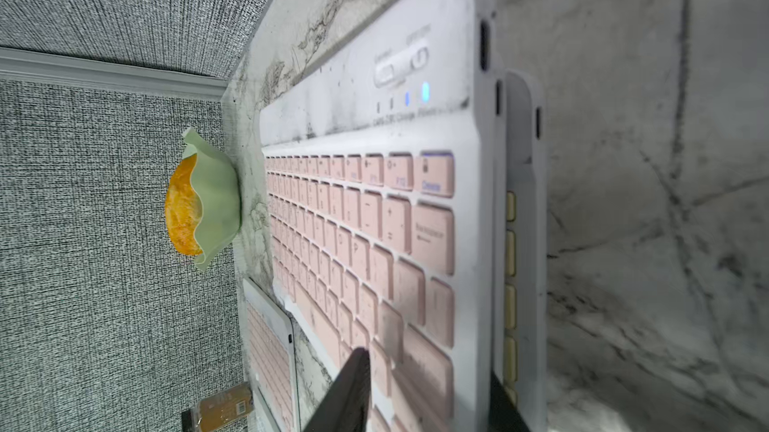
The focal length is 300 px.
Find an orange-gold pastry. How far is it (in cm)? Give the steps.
Position in the image: (183, 207)
Edge pixels: (179, 164), (186, 254)
Apparent size = sqrt((186 - 179)^2 + (254 - 164)^2) = 90 px
Actual size ≈ 13.5 cm
Depth = focal length * actual size / apparent size = 300 * 13.5 / 90 = 45.0 cm
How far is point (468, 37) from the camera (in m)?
0.056
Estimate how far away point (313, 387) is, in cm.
28.4
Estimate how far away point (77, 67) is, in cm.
52.4
